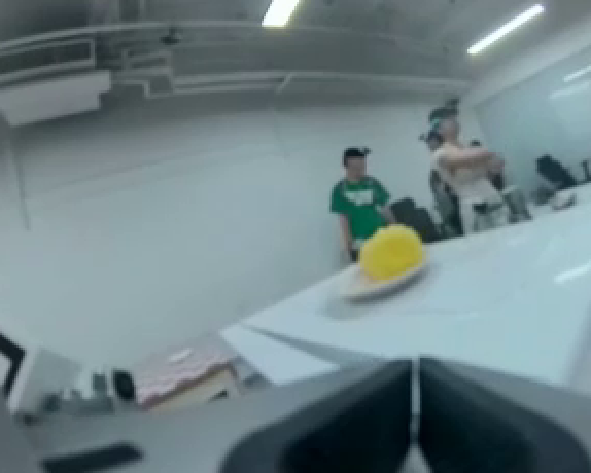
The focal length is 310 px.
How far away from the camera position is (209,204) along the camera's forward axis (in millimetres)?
3226

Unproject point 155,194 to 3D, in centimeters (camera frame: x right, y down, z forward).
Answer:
(-135.6, -38.0, 307.8)

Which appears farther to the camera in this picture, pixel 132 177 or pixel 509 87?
pixel 509 87

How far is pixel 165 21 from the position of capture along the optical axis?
215.8cm

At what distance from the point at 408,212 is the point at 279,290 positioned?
1.55 meters

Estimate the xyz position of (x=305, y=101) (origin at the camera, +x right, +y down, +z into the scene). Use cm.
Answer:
(6.1, -169.4, 379.4)

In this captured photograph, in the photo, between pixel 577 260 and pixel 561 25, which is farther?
pixel 561 25

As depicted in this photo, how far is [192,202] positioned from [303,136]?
148.6 cm

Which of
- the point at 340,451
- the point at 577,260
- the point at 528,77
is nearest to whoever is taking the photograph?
the point at 340,451

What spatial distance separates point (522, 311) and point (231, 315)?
10.362ft

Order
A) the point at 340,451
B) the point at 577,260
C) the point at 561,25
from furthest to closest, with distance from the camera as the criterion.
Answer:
the point at 561,25 > the point at 577,260 > the point at 340,451

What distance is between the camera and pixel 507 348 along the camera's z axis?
0.358 feet

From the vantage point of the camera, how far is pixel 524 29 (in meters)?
3.45

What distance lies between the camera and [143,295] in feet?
9.53

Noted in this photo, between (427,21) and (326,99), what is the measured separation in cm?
229.0

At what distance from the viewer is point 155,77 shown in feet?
9.47

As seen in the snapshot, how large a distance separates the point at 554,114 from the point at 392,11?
3.09m

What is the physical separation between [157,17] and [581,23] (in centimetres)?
558.6

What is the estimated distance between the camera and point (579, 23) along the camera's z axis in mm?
2587

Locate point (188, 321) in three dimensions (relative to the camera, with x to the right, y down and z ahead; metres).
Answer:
(-1.009, 0.780, 2.989)

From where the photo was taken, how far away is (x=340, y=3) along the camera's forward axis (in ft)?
10.86

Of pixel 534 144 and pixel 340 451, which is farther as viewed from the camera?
pixel 534 144

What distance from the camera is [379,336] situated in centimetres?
19.8
